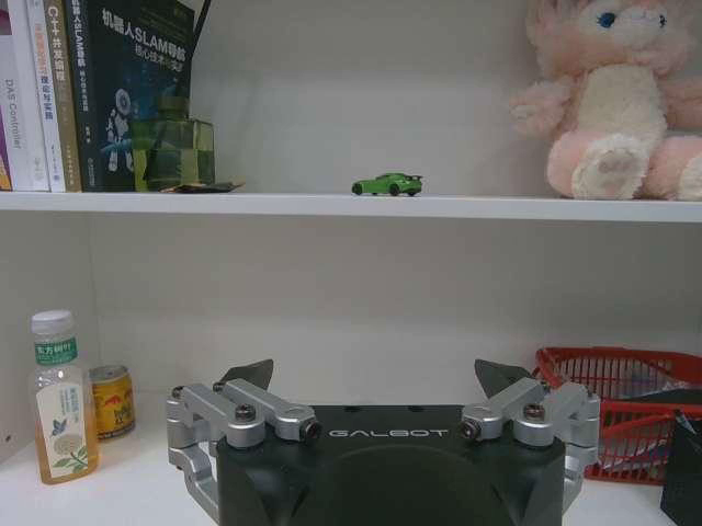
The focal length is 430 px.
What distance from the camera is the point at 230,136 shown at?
0.650m

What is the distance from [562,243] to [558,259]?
0.92 inches

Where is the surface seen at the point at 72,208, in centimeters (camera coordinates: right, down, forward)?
(-28.8, -6.2, 44.1)

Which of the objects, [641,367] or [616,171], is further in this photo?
[641,367]

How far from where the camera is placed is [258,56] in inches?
24.56

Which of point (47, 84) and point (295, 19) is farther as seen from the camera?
point (295, 19)

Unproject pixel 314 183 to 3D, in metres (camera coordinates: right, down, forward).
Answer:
(-0.058, -0.129, 0.651)

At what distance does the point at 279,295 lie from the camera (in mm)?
690

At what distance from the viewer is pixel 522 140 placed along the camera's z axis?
0.615m

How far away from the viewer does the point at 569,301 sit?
0.655m

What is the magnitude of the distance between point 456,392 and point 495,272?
0.672ft

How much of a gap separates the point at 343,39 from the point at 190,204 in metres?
0.351

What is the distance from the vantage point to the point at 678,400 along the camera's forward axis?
0.580 meters

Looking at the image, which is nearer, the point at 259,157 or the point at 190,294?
the point at 259,157

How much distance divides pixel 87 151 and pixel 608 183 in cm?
54.9

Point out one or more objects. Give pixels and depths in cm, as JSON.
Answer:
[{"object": "small green toy car", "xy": [386, 185], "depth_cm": 46.4}]

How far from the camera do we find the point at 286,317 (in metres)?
0.696

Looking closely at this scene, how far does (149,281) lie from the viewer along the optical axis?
2.314 feet
